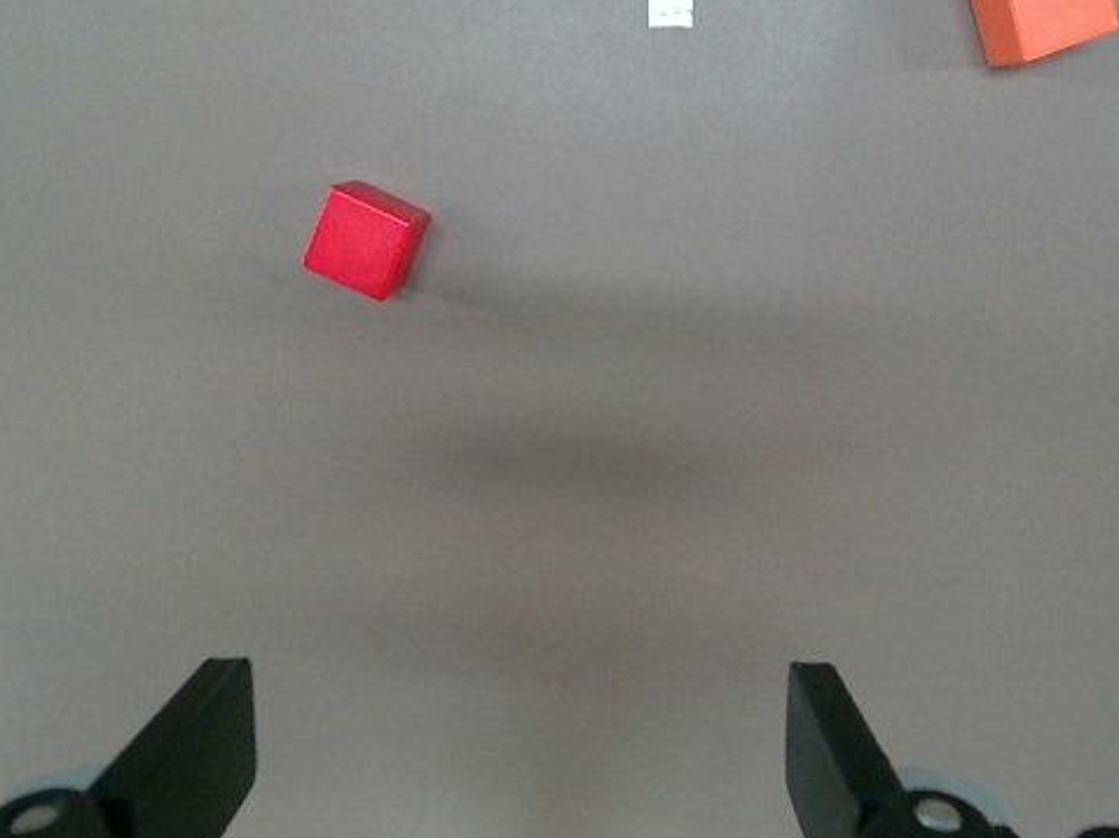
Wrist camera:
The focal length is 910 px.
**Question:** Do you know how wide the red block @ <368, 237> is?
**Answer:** roughly 5.5 centimetres

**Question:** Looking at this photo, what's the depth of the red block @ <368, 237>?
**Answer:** roughly 48.6 centimetres

